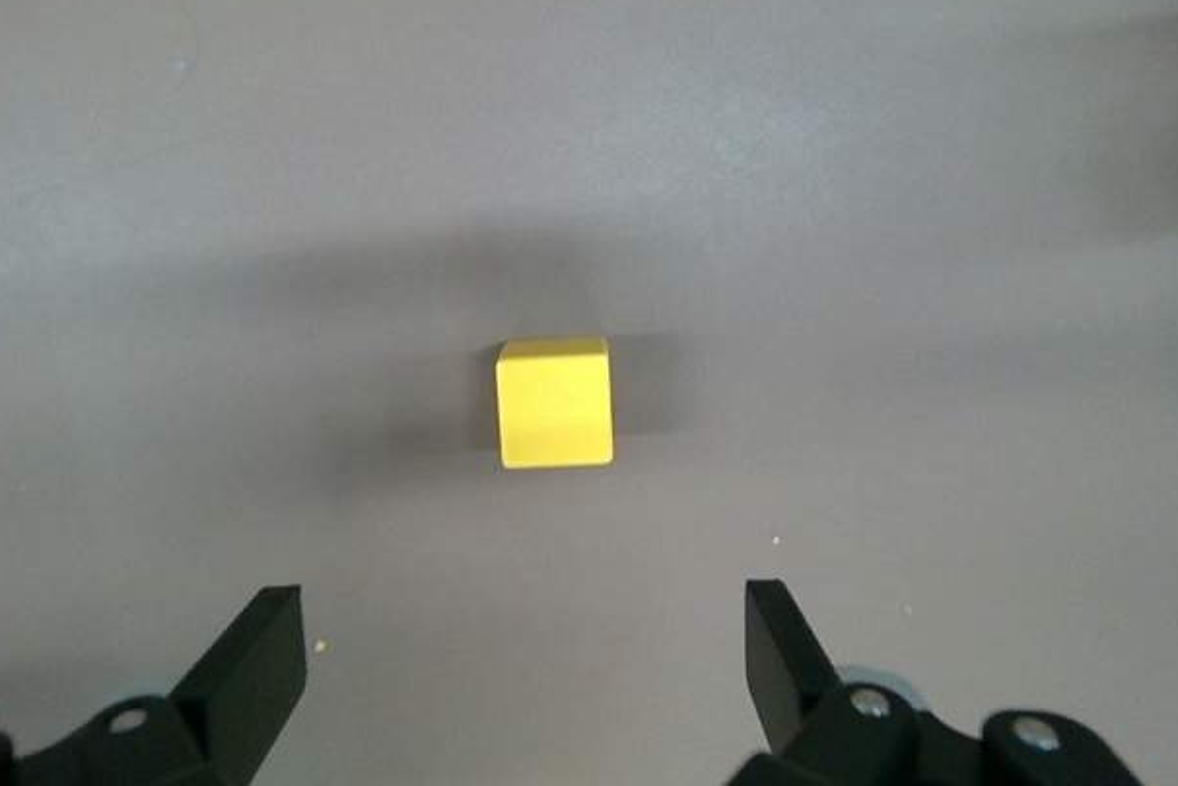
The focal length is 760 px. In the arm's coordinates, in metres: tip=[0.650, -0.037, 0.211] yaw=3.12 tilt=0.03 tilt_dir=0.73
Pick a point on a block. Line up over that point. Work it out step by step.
Block: pixel (554, 401)
Where the gripper would land: (554, 407)
Offset right in the picture ~ 0.000 m
Offset up in the picture ~ 0.002 m
Picture right, in the arm's axes = (cos(yaw), sin(yaw)) = (cos(3.12), sin(3.12)) = (-1.000, 0.022)
Picture up, in the arm's axes = (-sin(yaw), cos(yaw)) = (-0.022, -1.000)
Move = offset right * picture right + offset up * picture up = 0.000 * (-1.000, 0.022) + 0.002 * (-0.022, -1.000) = (0.000, -0.002) m
New position = tip + move = (0.650, -0.037) + (0.000, -0.002) = (0.650, -0.039) m
Distance to move = sqrt(0.000**2 + (-0.002)**2) = 0.002 m
Lined up before the move (within 0.02 m)? 0.002 < 0.02, so yes
